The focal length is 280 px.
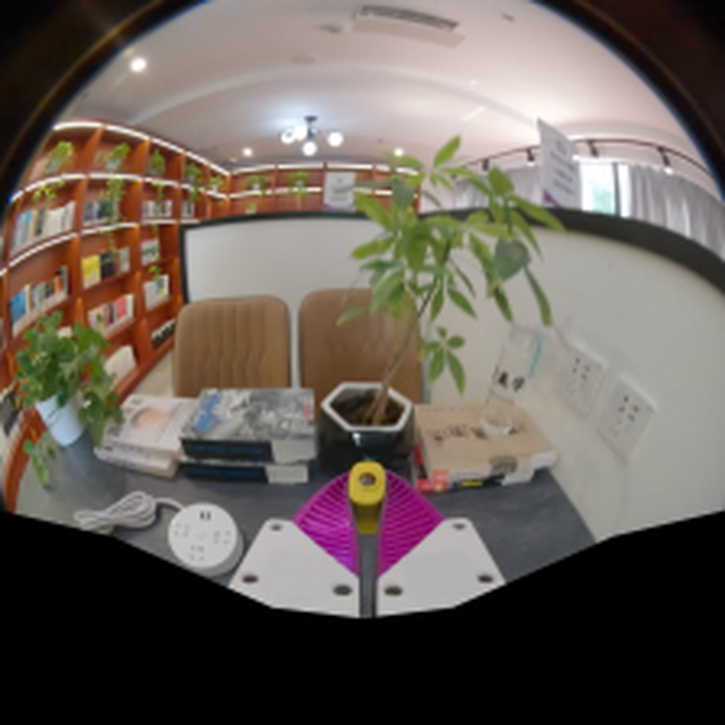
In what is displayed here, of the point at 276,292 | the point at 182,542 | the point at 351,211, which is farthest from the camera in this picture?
the point at 276,292

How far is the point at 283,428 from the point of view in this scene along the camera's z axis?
377 mm

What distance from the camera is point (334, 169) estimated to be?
374.3 centimetres

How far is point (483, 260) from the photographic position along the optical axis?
35.1 centimetres

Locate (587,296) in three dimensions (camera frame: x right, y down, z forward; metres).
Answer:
(0.339, -0.099, 0.316)

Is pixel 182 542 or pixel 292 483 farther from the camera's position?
pixel 292 483

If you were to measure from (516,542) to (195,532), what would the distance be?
42.0cm

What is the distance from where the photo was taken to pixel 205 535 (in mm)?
252

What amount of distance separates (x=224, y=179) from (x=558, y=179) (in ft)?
15.780

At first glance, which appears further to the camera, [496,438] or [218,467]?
[496,438]

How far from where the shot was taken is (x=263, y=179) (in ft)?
11.986

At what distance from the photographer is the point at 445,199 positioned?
12.464ft

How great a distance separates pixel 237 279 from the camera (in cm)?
128.3

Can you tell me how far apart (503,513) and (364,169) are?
15.601ft

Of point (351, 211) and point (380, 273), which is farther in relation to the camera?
point (351, 211)

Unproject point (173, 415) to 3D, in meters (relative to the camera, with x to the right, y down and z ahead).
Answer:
(-0.346, 0.099, 0.424)

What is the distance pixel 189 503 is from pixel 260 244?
4.014 feet

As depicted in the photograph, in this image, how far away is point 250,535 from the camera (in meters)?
0.295

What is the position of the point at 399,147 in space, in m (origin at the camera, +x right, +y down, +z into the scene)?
(0.475, -2.790, 2.872)

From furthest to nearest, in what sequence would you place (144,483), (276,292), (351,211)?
1. (276,292)
2. (351,211)
3. (144,483)

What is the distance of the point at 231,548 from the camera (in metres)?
0.246

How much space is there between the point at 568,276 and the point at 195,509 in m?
0.651

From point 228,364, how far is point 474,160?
376.8 centimetres
